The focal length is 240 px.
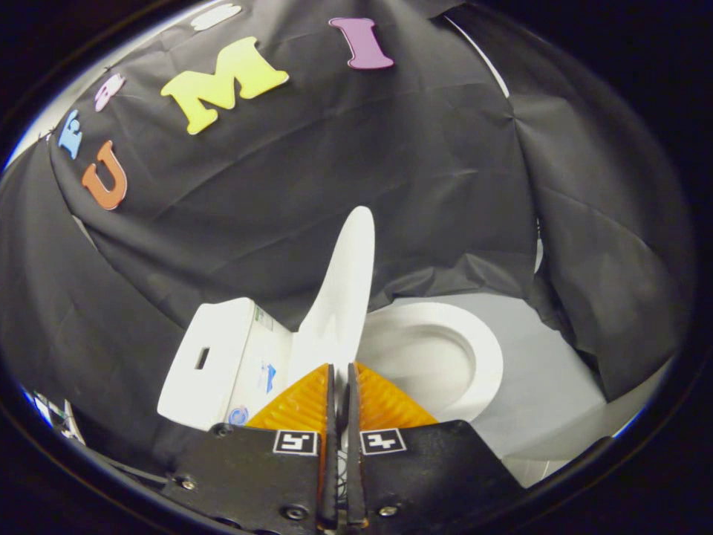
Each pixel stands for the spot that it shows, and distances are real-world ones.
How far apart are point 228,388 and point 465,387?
439 millimetres

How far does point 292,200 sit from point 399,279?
0.641 metres

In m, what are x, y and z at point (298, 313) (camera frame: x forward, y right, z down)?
(1.216, -0.306, 0.281)

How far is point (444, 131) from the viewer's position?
676 mm

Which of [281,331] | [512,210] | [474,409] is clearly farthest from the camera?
[512,210]

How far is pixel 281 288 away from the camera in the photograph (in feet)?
3.771

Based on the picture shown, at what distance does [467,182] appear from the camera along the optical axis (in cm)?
79.5

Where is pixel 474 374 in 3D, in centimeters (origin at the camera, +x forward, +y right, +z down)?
(37.0, 22.9, 23.1)

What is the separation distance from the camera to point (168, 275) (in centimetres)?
95.9

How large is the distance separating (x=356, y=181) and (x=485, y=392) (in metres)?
0.825

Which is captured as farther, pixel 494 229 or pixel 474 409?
pixel 494 229

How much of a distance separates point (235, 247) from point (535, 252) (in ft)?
4.339

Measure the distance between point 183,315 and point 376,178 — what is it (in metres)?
1.298

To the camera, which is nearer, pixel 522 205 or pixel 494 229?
pixel 522 205

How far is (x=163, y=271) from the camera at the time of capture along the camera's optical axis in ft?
3.069

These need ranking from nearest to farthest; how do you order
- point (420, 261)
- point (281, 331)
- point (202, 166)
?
point (281, 331) → point (202, 166) → point (420, 261)

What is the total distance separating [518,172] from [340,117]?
662 millimetres

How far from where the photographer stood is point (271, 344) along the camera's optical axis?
510mm

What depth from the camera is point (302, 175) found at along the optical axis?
30.56 inches

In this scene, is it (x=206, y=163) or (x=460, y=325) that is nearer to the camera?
(x=460, y=325)

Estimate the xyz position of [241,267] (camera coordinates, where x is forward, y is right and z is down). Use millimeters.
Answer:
(1032, -540, -4)

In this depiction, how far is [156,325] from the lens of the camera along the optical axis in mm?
908

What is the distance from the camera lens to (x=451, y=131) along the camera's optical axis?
26.47 inches
